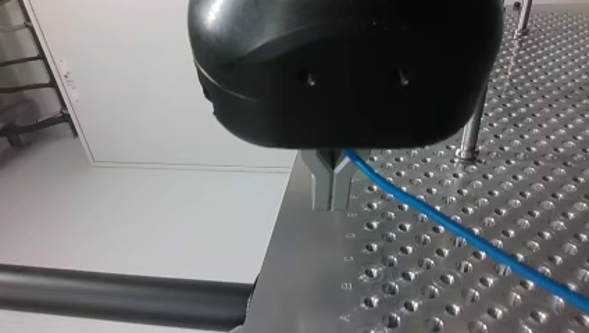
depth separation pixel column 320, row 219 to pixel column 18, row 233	3.5 feet
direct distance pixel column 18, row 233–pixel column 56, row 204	0.5 feet
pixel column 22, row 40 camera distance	5.3 feet
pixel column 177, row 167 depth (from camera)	5.2 feet
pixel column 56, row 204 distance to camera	4.8 feet
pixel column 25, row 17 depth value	5.0 feet
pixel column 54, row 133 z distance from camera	6.1 feet
